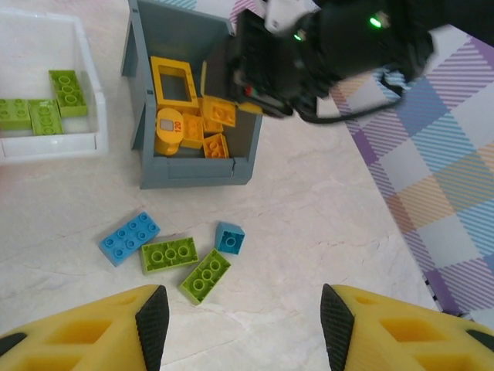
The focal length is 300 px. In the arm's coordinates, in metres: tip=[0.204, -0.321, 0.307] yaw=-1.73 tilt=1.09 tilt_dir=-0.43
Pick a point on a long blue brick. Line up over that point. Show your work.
Long blue brick: pixel (129, 237)
Spot straight below the gripper: (116, 355)
Error right in the image ~ -0.013 m (as if seen from straight overhead; perspective puts the point's pixel right of the landing spot)
Error up in the image ~ 0.118 m
Image right, in the arm's axes = (cos(yaw), sin(yaw)) = (cos(-1.73), sin(-1.73)) = (-0.159, -0.987)
Image up, in the arm's axes = (-sin(yaw), cos(yaw)) = (0.987, -0.159)
Move = error right * image right + error up * image up = -0.013 * (-0.159, -0.987) + 0.118 * (0.987, -0.159) = (0.119, -0.006) m
Target = tip + move = (0.204, -0.321) + (0.119, -0.006) = (0.323, -0.327) m
Distance to move = sqrt(0.119**2 + (-0.006)**2) = 0.119 m
Lined up to begin with (within 0.02 m)? 0.119 >= 0.02, so no
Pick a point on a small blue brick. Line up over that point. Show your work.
Small blue brick: pixel (229, 238)
Spot straight below the gripper: (116, 355)
Error right in the image ~ 0.111 m
Error up in the image ~ 0.137 m
Image right, in the arm's axes = (cos(yaw), sin(yaw)) = (cos(-1.73), sin(-1.73)) = (-0.159, -0.987)
Image up, in the arm's axes = (-sin(yaw), cos(yaw)) = (0.987, -0.159)
Move = error right * image right + error up * image up = 0.111 * (-0.159, -0.987) + 0.137 * (0.987, -0.159) = (0.118, -0.131) m
Target = tip + move = (0.204, -0.321) + (0.118, -0.131) = (0.322, -0.452) m
Distance to move = sqrt(0.118**2 + (-0.131)**2) = 0.176 m
Lined up to begin with (within 0.02 m)? 0.176 >= 0.02, so no
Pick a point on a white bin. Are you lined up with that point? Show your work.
White bin: pixel (54, 147)
Spot straight below the gripper: (116, 355)
Error right in the image ~ -0.115 m
Error up in the image ~ 0.201 m
Image right, in the arm's axes = (cos(yaw), sin(yaw)) = (cos(-1.73), sin(-1.73)) = (-0.159, -0.987)
Image up, in the arm's axes = (-sin(yaw), cos(yaw)) = (0.987, -0.159)
Move = error right * image right + error up * image up = -0.115 * (-0.159, -0.987) + 0.201 * (0.987, -0.159) = (0.217, 0.082) m
Target = tip + move = (0.204, -0.321) + (0.217, 0.082) = (0.421, -0.239) m
Distance to move = sqrt(0.217**2 + 0.082**2) = 0.232 m
Lined up (within 0.02 m)? 0.232 >= 0.02, so no
